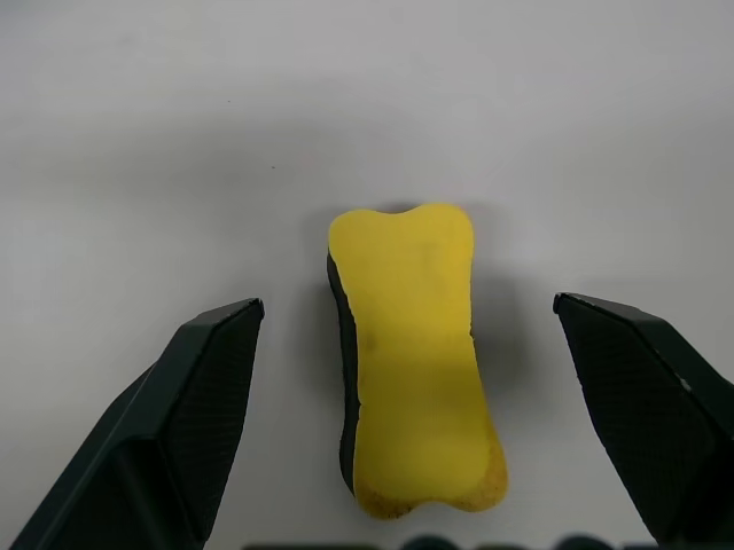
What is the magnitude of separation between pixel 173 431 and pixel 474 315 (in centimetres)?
8.8

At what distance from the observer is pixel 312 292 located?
13.1cm

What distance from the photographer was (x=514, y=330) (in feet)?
0.41

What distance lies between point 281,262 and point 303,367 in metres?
0.03

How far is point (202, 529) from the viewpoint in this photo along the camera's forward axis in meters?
0.07

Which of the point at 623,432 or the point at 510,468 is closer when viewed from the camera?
the point at 623,432

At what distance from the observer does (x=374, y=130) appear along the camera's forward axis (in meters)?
0.15

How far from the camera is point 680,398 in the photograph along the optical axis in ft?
0.21

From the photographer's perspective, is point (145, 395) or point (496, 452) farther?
point (496, 452)

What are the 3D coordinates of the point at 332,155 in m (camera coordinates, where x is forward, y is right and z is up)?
(0.143, -0.009, 0.038)

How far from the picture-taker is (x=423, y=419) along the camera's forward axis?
0.324ft

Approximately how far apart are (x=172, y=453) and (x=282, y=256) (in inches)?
3.11

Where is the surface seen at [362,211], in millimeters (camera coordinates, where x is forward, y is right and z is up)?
(115, 0, 16)

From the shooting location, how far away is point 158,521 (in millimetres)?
62

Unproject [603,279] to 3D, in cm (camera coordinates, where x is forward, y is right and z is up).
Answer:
(12.8, 6.9, -0.1)

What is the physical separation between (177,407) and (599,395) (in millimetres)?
75

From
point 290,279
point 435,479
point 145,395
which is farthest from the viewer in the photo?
point 290,279

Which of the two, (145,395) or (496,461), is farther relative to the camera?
(496,461)

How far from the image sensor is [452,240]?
0.11 m

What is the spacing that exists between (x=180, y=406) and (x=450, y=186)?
0.340 feet

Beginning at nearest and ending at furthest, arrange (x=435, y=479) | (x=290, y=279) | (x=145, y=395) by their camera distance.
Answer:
(x=145, y=395)
(x=435, y=479)
(x=290, y=279)

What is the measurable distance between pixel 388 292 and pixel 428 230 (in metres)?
0.02

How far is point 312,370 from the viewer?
0.12 m
